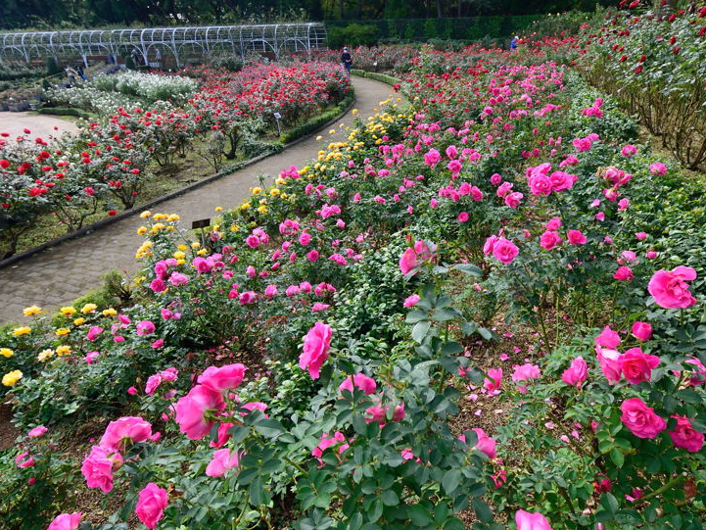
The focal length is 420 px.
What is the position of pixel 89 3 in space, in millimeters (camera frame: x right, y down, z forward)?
(-24733, -24785, 40653)

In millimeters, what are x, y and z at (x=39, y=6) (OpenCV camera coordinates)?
(-33146, -27598, 46149)

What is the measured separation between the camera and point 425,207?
3729 mm

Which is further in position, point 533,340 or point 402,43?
point 402,43

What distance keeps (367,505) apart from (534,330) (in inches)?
87.4

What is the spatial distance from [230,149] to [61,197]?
437 cm

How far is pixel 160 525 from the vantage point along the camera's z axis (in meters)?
1.48

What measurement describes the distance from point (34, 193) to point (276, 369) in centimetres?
478

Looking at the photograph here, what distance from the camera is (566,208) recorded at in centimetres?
238

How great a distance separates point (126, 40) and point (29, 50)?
8.31 m

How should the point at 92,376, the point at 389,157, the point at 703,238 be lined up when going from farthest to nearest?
the point at 389,157 > the point at 92,376 > the point at 703,238

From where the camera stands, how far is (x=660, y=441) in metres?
1.08

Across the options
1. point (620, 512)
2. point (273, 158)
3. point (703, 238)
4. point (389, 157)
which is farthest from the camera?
point (273, 158)

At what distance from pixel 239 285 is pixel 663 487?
112 inches

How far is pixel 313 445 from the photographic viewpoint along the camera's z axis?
3.82ft

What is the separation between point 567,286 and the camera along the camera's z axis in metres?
2.18

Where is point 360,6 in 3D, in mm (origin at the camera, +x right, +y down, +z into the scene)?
(762, -21953, 34870)

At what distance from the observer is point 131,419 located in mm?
1324

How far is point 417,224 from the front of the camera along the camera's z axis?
11.1 ft

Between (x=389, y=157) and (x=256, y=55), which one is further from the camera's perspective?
(x=256, y=55)

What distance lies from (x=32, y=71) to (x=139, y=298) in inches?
1181

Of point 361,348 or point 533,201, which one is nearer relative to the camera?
point 361,348

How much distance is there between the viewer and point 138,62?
2716 centimetres
